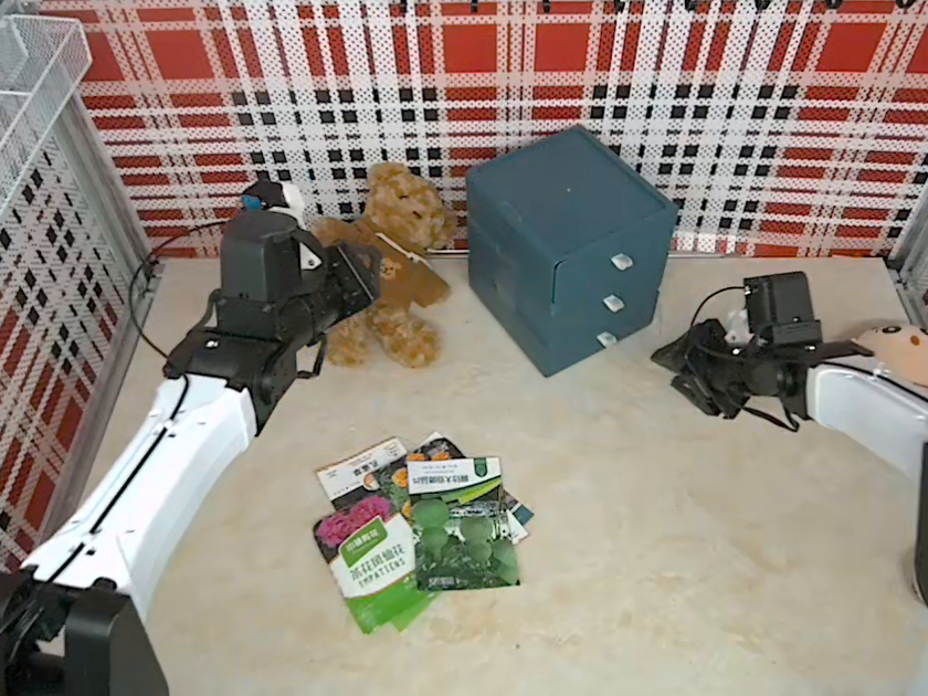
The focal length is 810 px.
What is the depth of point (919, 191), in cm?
119.0
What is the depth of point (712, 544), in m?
0.95
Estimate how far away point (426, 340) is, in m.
1.09
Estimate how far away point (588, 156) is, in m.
1.07
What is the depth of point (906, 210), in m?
1.21
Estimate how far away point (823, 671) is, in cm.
85.4
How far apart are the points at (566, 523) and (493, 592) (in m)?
0.13
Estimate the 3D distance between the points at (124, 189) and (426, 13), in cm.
53.2
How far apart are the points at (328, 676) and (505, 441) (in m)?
0.35
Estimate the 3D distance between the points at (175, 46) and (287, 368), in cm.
57.8
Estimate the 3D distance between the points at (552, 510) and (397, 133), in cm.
55.4
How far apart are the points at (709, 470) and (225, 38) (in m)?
0.81
